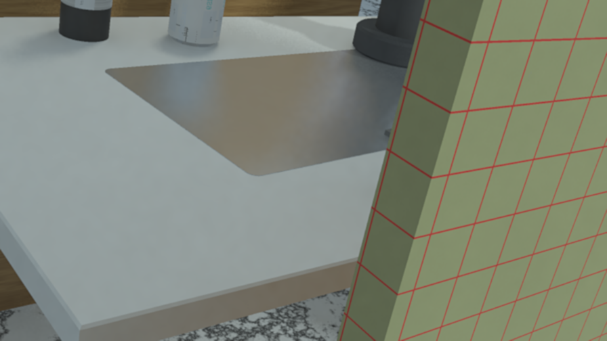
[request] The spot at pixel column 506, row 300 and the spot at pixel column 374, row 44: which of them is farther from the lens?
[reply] The spot at pixel column 374, row 44.
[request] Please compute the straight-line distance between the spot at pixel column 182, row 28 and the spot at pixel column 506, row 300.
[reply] Roughly 791 millimeters.
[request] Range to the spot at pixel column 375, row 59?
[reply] Roughly 1130 millimeters.
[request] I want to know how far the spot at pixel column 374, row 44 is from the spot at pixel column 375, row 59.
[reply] Roughly 21 millimeters.
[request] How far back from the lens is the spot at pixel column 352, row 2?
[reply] Roughly 1612 millimeters.
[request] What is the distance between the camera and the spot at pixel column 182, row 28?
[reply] Roughly 1022 millimeters.
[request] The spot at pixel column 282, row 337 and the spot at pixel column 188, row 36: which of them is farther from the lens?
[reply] The spot at pixel column 282, row 337.
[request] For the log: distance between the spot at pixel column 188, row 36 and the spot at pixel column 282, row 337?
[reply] Roughly 708 millimeters.
